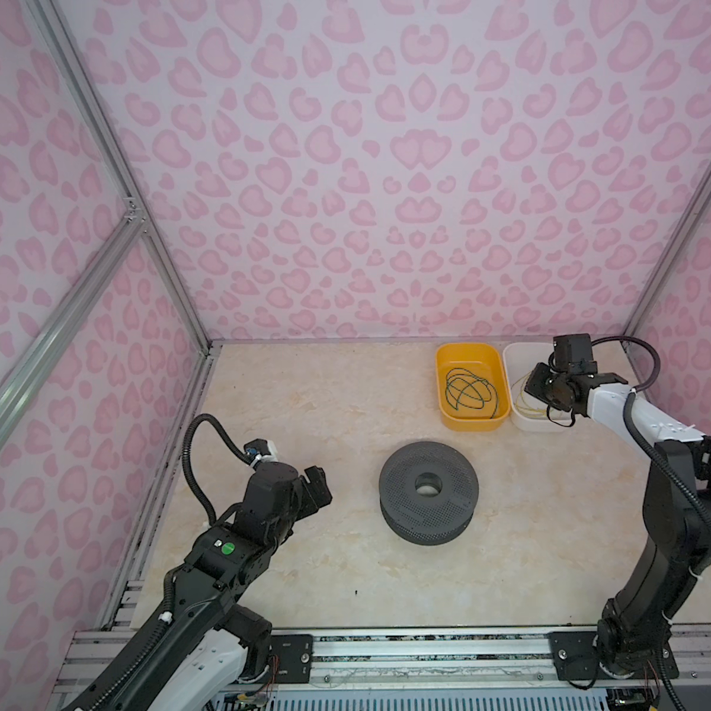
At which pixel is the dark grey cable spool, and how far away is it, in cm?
(415, 518), 84.4 cm
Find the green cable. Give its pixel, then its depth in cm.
(463, 387), 111.1 cm
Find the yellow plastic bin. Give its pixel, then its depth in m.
(473, 380), 1.119 m
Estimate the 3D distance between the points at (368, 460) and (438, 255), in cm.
51.4
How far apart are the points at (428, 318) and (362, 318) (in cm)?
17.8
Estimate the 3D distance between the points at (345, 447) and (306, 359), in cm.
30.3
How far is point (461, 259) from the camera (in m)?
1.08
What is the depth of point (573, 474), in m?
0.97
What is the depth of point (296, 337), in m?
1.26
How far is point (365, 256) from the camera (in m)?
1.07
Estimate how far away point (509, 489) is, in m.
0.95
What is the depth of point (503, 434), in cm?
104.1
